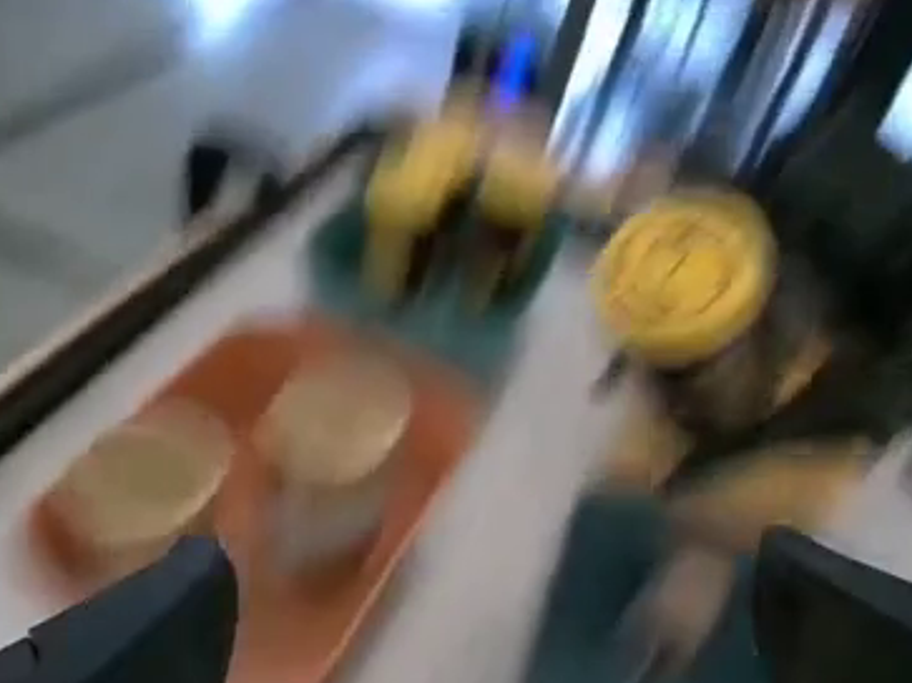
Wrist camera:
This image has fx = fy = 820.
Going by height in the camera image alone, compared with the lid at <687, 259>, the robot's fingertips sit lower.
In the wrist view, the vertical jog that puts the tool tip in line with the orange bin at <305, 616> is 16.7 cm down.
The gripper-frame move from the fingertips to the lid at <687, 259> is 8.4 cm to the right, 1.5 cm up and 19.1 cm forward.
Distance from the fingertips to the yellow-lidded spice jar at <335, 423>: 24.1 cm.
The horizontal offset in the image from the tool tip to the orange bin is 6.6 cm to the left.
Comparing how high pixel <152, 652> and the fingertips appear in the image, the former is lower.
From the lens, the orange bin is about 40.2 cm away.
